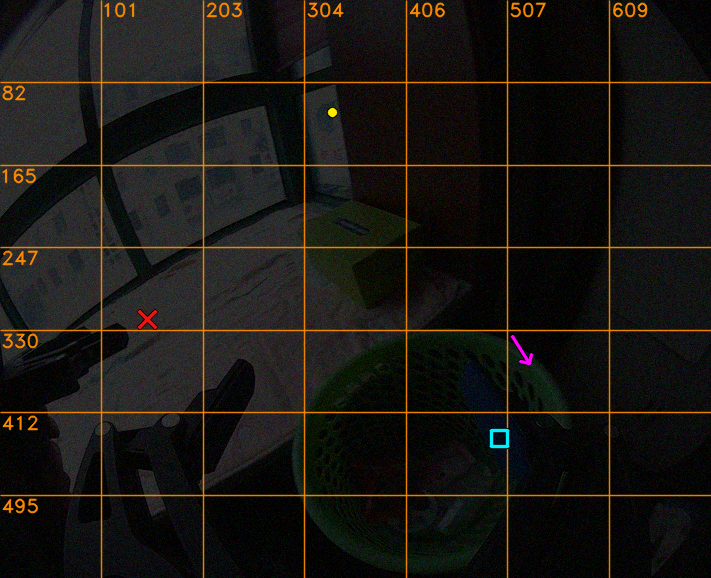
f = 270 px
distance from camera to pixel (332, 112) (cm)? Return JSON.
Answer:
{"answer_cm": 75.2}
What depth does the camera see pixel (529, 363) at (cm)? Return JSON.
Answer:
{"answer_cm": 24.5}
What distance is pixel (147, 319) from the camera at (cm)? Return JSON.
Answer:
{"answer_cm": 52.0}
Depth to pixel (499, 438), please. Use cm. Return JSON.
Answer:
{"answer_cm": 7.4}
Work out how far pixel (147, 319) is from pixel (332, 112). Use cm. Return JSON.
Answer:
{"answer_cm": 80.5}
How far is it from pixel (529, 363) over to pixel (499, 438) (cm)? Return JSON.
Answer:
{"answer_cm": 22.2}
